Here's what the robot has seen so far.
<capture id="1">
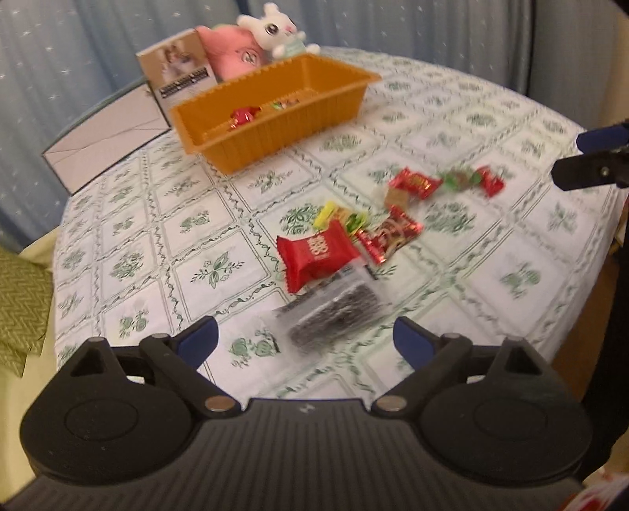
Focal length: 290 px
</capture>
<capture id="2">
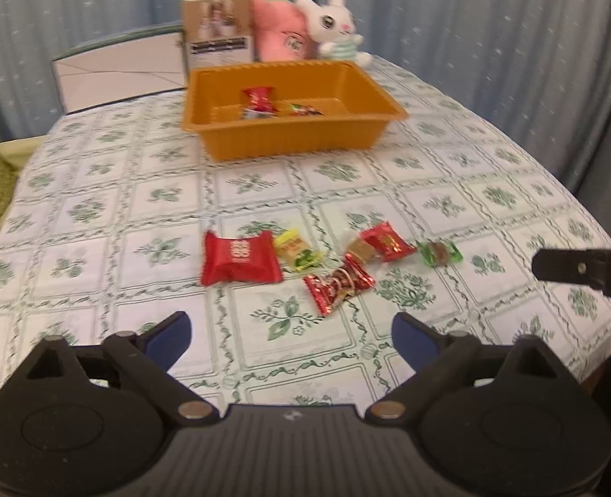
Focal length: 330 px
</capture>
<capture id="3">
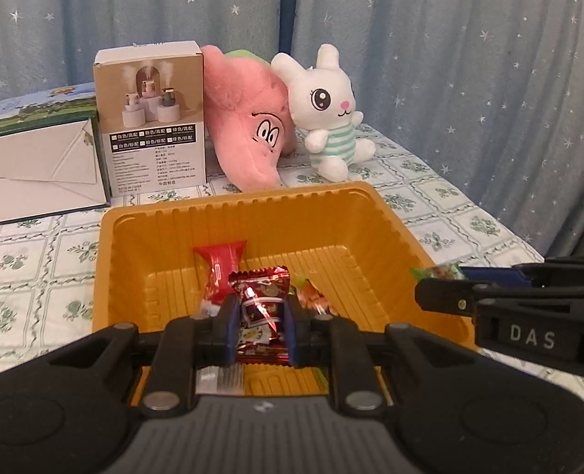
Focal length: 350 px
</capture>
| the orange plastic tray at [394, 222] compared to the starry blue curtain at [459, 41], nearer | the orange plastic tray |
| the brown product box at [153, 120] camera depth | 37 centimetres |
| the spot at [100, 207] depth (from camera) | 39 centimetres |
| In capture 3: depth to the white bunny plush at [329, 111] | 43 centimetres |
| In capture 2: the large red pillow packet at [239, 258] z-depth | 25 centimetres |
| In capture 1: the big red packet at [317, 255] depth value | 22 centimetres |
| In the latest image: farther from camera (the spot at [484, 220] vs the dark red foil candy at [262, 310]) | the spot at [484, 220] |
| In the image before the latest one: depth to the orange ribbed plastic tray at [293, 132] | 36 centimetres |
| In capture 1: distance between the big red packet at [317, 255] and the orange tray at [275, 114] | 19 centimetres |
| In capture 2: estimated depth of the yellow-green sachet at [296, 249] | 28 centimetres |
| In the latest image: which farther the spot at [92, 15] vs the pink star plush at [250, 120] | the spot at [92, 15] |
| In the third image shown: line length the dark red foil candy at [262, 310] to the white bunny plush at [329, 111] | 35 centimetres |
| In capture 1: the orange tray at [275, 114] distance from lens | 31 centimetres |
